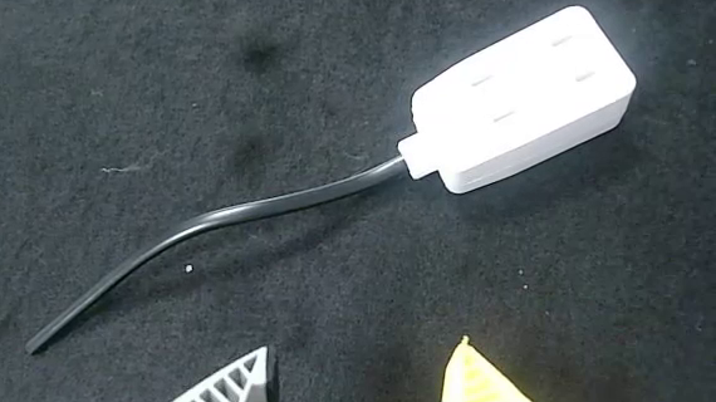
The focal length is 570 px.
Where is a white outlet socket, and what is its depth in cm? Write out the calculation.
Position in the image: (521, 96)
Edge pixels: (484, 49), (541, 161)
Size in the image = sqrt((541 - 484)^2 + (161 - 49)^2) = 126 px
Real size: about 3.3 cm
Distance from the camera = focal length * real size / size in the image = 570 * 3.3 / 126 = 14.9 cm
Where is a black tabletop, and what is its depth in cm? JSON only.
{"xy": [63, 106], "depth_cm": 20.9}
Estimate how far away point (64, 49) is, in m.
0.217
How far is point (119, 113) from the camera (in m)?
0.202
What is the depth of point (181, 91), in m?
0.198
